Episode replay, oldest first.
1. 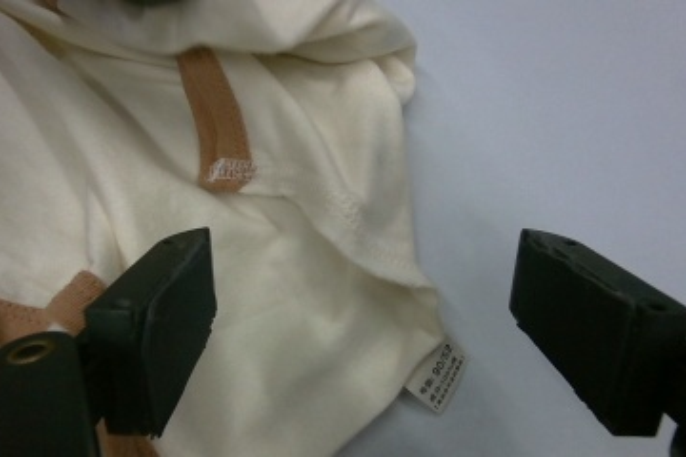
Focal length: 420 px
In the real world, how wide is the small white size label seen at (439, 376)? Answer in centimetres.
1.2 centimeters
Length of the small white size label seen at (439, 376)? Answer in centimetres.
1.9 centimeters
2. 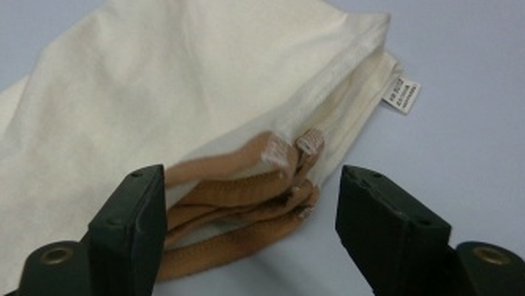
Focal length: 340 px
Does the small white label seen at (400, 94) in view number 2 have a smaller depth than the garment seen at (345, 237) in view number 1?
no
